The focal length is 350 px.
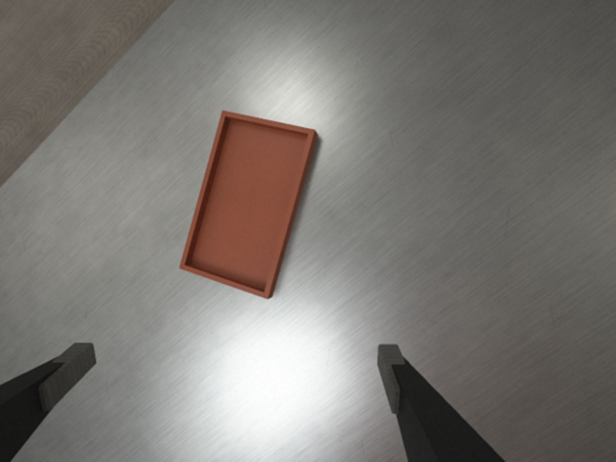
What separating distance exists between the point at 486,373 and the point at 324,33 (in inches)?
14.34

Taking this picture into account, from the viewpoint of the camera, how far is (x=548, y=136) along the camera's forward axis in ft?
1.004

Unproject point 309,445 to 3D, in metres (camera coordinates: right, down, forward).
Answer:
(0.001, 0.212, 0.344)

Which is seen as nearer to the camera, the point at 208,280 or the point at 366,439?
the point at 366,439

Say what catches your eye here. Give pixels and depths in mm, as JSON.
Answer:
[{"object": "tray", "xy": [248, 202], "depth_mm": 368}]

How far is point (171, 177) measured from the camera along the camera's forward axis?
15.59 inches

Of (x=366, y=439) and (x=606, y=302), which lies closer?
(x=606, y=302)

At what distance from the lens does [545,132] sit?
30.7cm

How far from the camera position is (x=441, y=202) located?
32.5 centimetres

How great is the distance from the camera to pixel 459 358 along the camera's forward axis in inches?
12.39

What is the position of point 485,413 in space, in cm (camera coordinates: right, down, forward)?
(15.7, 16.1, 30.8)

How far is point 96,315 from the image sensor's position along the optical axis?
0.412 meters

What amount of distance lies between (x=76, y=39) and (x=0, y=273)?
43.9cm

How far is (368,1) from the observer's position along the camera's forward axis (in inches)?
13.81

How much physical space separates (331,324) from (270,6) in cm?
34.3

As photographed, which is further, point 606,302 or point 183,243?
point 183,243

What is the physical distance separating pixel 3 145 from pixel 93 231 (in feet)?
1.595

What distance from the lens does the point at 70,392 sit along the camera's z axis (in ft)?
1.363
